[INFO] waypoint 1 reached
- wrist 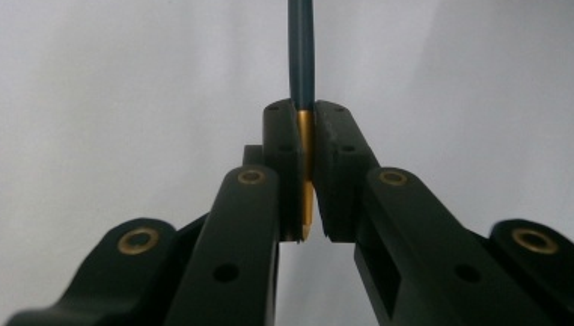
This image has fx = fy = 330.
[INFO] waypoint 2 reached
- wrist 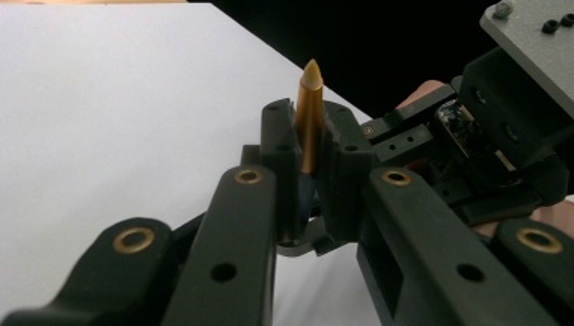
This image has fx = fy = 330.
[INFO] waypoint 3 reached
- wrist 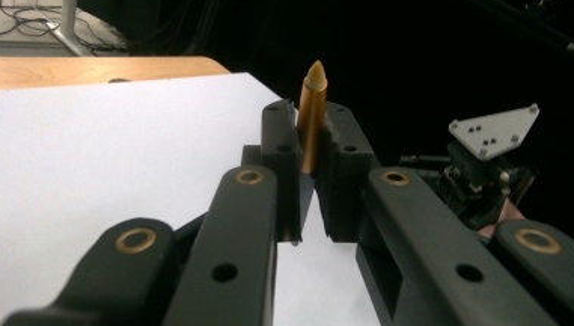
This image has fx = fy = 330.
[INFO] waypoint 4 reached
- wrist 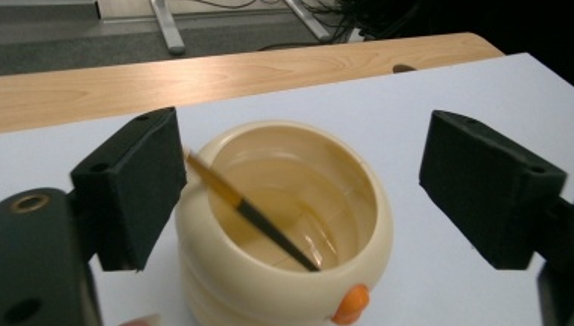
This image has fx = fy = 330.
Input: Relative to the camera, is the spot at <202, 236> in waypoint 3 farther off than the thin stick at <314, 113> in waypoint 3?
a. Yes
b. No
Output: b. No
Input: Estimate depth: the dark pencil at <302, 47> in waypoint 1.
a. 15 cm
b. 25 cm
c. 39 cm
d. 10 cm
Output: d. 10 cm
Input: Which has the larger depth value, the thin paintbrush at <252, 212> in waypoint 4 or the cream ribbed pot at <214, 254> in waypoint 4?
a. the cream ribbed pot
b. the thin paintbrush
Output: b. the thin paintbrush
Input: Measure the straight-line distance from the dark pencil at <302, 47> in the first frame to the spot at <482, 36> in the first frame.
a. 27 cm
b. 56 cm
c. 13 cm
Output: c. 13 cm
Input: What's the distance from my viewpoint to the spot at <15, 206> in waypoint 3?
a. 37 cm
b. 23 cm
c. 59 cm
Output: b. 23 cm
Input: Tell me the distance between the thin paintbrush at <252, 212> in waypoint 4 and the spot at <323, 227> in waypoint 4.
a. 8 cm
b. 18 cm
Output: a. 8 cm
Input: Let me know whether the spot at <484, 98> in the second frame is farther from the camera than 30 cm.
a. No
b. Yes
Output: a. No
